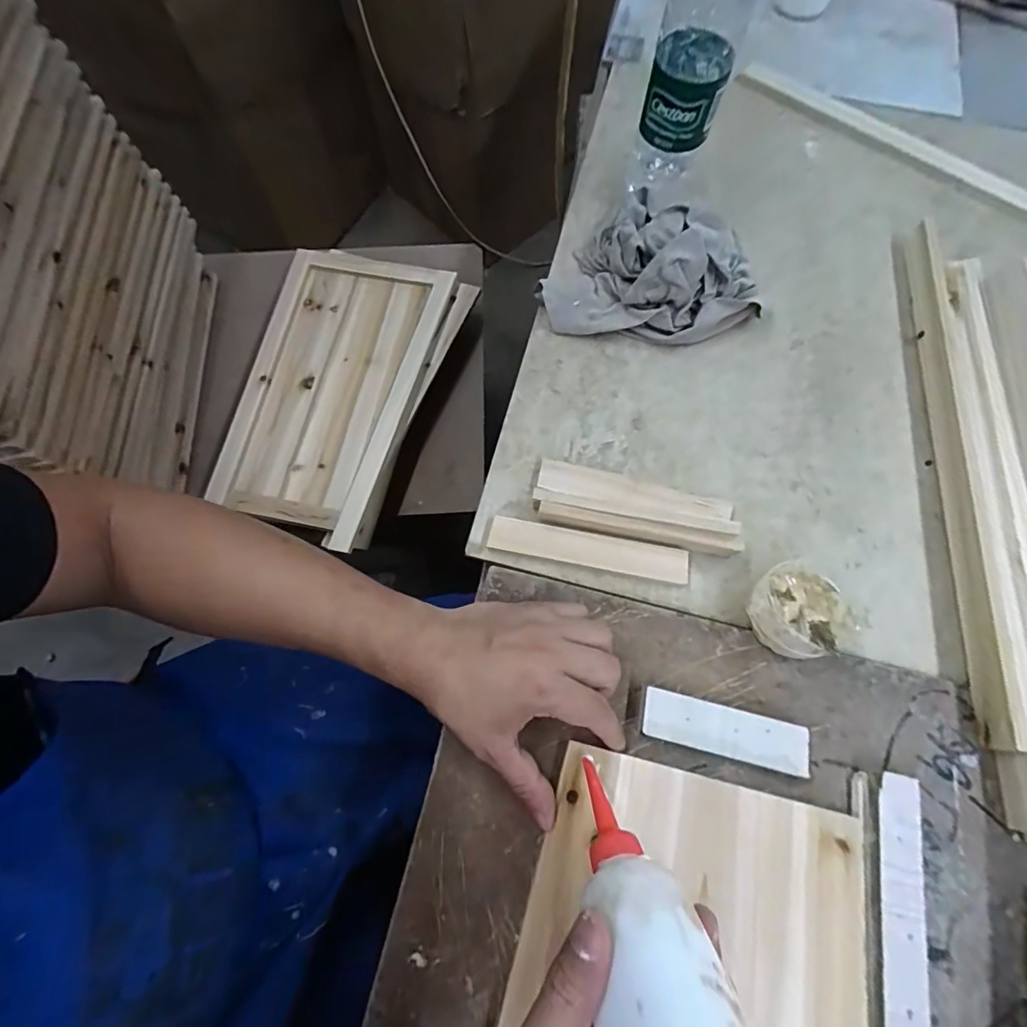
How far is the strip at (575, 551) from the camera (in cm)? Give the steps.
Edge pixels: (488, 532), (689, 568)
Actual size ≈ 16.1 cm
Apparent size = √((689 − 488)² + (568 − 532)²) = 204 px
Focal length ≈ 480 px
Distance = focal length × actual size ÷ apparent size = 480 × 16.1 ÷ 204 = 37.9 cm
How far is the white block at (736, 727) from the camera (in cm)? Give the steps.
Edge pixels: (642, 710), (809, 754)
Actual size ≈ 11.9 cm
Apparent size = √((809 − 642)² + (754 − 710)²) = 173 px
Distance = focal length × actual size ÷ apparent size = 480 × 11.9 ÷ 173 = 33.0 cm
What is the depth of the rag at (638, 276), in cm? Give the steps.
Edge pixels: (540, 283), (755, 283)
Actual size ≈ 19.5 cm
Apparent size = 755 − 540 = 215 px
Distance = focal length × actual size ÷ apparent size = 480 × 19.5 ÷ 215 = 43.5 cm
